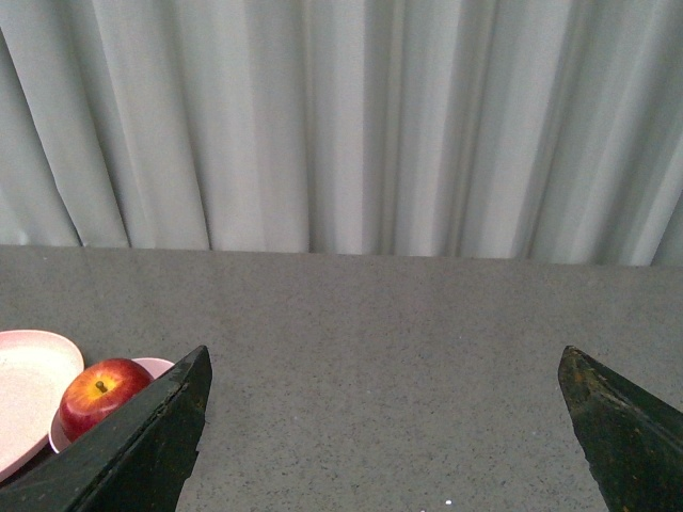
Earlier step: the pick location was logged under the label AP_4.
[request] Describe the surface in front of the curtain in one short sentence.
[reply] It is a flat, dark grey surface with small light specks.
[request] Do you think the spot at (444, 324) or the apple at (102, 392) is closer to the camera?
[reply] apple at (102, 392)
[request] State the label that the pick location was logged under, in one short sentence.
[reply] The pick location was logged under the label AP_4.
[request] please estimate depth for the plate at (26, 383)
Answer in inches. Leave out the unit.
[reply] 18.7
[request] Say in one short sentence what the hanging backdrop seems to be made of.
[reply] The backdrop seems to be made of fabric.
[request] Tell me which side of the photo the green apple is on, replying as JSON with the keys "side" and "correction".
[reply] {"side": "left", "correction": "The apple is red, not green."}
